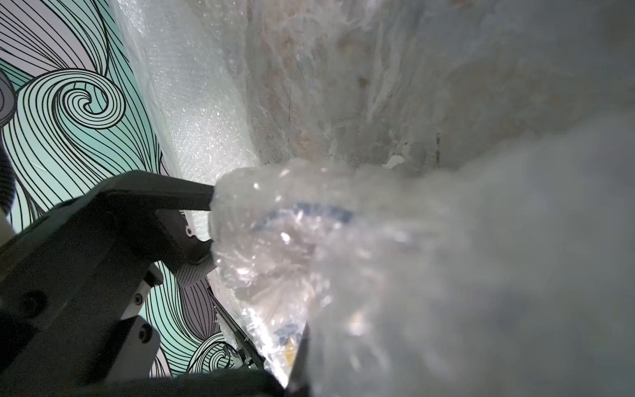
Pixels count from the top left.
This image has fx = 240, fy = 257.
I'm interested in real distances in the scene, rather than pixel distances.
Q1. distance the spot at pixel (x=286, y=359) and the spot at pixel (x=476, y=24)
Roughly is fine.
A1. 5 in

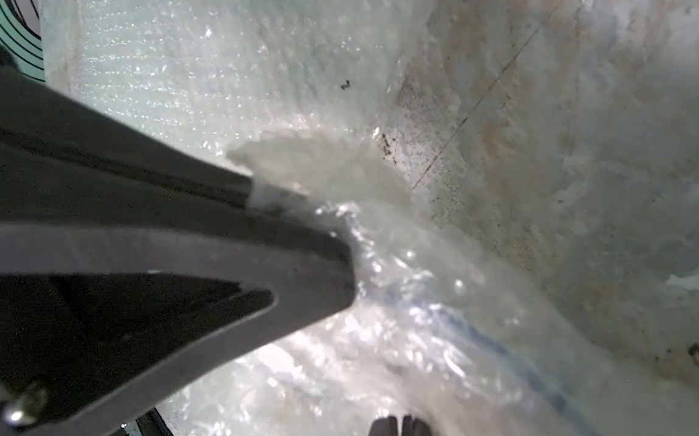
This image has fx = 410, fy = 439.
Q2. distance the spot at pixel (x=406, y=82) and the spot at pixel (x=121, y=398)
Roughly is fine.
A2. 4 in

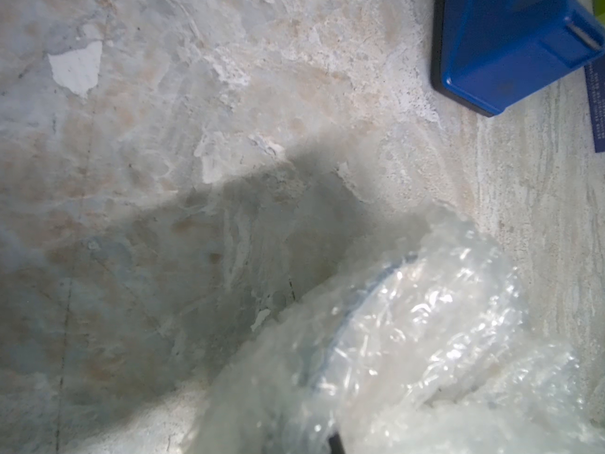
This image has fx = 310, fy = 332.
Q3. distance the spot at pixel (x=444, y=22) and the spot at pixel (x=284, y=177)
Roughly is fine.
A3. 6 in

